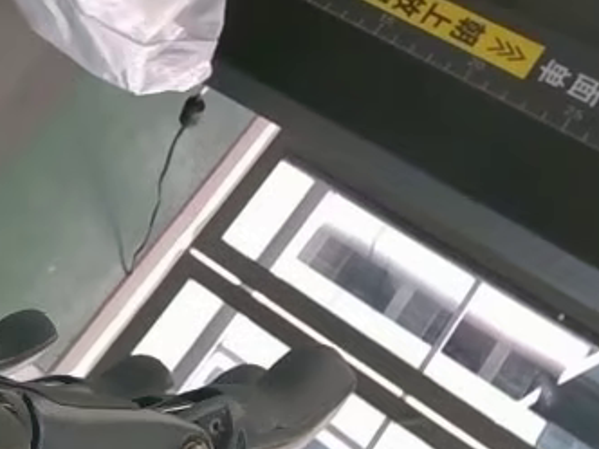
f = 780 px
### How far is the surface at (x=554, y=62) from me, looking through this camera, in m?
roughly 0.325 m

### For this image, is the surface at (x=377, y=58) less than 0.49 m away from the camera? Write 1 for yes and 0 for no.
1

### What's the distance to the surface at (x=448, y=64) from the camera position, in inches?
roughly 12.8 in

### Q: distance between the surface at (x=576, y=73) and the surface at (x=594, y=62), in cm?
roughly 0.9 cm

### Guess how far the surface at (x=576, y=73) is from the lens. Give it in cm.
roughly 32.4 cm

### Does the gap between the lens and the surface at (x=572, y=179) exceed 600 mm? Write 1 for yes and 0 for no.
0

